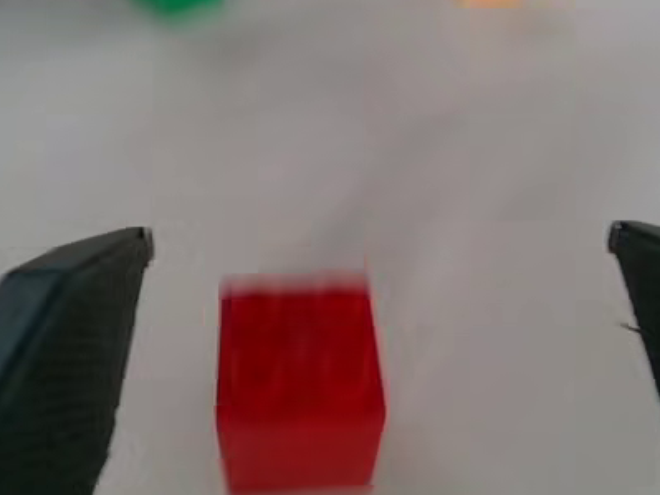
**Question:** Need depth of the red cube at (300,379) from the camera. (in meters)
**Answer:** 0.122 m

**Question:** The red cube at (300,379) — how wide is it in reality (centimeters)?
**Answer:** 3.1 cm

